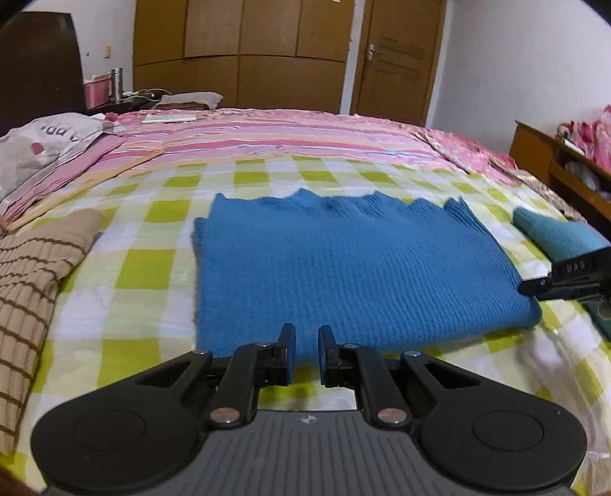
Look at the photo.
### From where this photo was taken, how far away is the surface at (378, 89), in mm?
2462

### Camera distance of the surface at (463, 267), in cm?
27.4

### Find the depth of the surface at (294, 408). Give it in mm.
168

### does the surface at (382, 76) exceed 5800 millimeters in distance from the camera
No

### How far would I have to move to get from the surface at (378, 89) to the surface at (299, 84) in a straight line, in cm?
103.0

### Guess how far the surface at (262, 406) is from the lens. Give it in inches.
6.6

